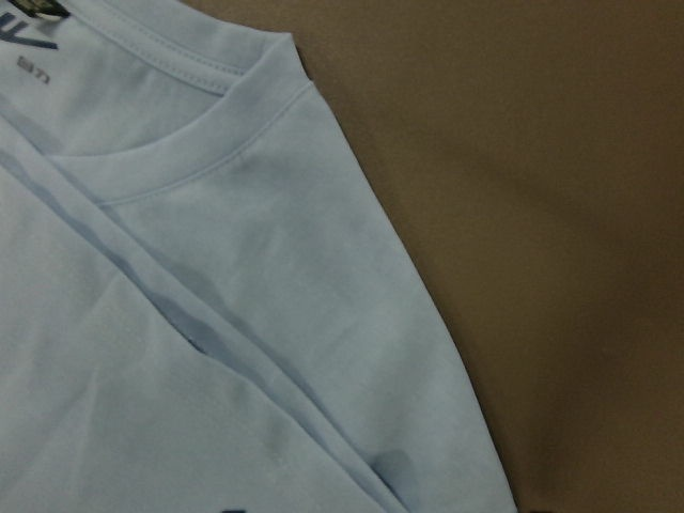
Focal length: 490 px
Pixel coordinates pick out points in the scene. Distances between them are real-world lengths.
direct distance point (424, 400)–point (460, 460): 0.021 m
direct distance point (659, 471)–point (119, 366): 0.177 m
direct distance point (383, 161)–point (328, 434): 0.091 m
